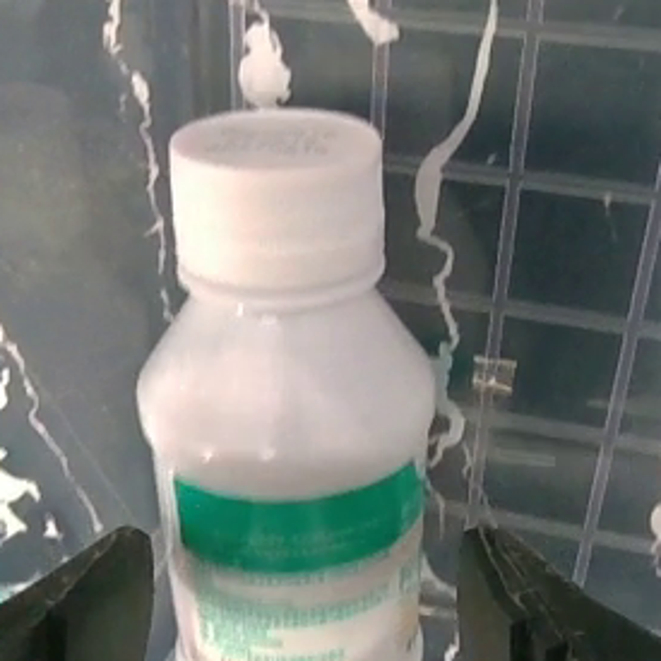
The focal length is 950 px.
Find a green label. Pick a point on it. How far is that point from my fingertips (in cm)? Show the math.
Where the fingertips would meet: pixel (303, 543), depth ≈ 14.9 cm
Green label: pixel (301, 527), depth ≈ 13.0 cm
Forward = object depth - fingertip depth = 13.0 - 14.9 = -1.9 cm
Right of the fingertips ≈ 0.1 cm
Down from the fingertips ≈ -0.4 cm
Straight-line distance = √(forward² + right² + down²) = √((-1.9)² + 0.1² + (-0.4)²) = 1.9 cm
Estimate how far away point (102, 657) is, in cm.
11.6
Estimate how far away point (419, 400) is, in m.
0.136
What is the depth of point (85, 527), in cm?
21.6
